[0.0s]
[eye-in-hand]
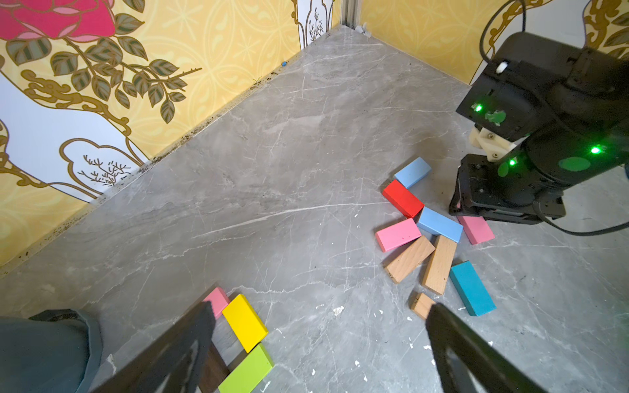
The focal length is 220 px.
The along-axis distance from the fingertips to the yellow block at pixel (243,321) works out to 12.0 centimetres.
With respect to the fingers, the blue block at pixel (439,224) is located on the right.
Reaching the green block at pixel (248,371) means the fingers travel 8.1 centimetres to the left, 21.3 centimetres down and 8.1 centimetres forward.
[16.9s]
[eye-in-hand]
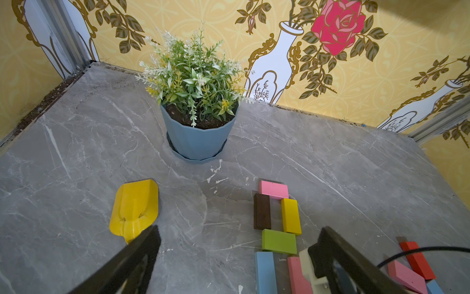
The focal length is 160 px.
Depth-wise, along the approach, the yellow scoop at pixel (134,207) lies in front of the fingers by 12.3 centimetres.
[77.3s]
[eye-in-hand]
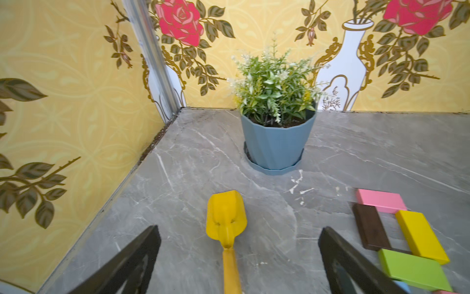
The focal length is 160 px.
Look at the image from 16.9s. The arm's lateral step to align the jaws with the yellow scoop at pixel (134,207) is 15.8 centimetres to the left.
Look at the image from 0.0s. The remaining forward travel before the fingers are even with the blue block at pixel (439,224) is 20.8 centimetres.
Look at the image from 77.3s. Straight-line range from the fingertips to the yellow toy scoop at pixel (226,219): 17.3 centimetres.
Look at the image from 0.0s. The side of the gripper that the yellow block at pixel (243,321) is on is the left.
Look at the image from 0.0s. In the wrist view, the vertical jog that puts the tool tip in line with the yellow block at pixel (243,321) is 18.4 centimetres down.
